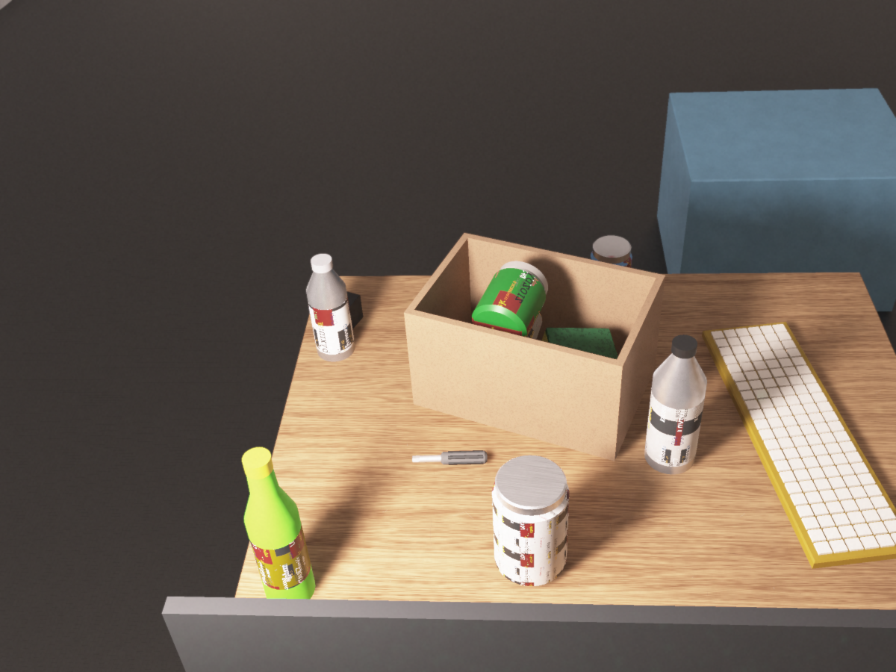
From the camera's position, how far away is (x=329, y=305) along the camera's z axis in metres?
1.431

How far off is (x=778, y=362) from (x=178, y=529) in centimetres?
138.9

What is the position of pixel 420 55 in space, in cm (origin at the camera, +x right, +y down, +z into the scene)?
(-11.5, -115.4, 404.4)

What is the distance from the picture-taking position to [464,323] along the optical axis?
128.5 cm

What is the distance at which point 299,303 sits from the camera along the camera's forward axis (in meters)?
2.808

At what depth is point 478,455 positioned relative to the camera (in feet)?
4.304

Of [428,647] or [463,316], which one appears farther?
[463,316]

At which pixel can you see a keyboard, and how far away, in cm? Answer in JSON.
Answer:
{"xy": [805, 446], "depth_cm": 129.3}

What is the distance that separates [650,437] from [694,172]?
1333 millimetres

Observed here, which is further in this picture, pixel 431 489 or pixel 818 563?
pixel 431 489

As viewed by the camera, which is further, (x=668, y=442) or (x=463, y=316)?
(x=463, y=316)

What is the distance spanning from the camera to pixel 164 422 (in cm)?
246.2

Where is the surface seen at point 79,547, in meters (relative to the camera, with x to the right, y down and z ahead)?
(-0.815, 0.468, 2.174)

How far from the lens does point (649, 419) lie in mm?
1266

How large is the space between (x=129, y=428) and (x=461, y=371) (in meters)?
1.397

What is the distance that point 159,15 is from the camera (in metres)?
4.529

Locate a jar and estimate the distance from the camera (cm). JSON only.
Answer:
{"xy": [530, 520], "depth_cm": 108.7}

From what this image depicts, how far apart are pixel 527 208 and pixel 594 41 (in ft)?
4.229

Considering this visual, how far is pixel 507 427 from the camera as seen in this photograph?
53.69 inches
